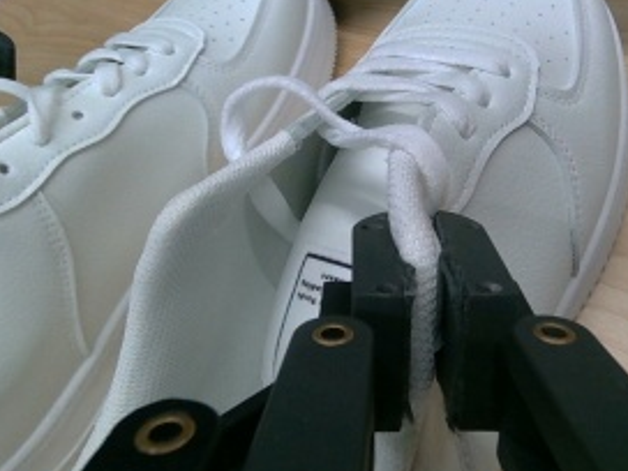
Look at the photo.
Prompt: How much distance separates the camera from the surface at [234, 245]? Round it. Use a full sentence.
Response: The range from the camera to the surface at [234, 245] is 5 in.

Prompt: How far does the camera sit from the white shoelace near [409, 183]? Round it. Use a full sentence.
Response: The white shoelace near [409, 183] is at a depth of 4 in.

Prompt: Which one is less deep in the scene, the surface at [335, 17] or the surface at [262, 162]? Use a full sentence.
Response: Looking at the surface at [335, 17] and the surface at [262, 162], the camera sits closer to the surface at [262, 162].

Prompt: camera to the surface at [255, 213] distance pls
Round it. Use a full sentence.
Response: From the lens, the surface at [255, 213] is about 5 in away.

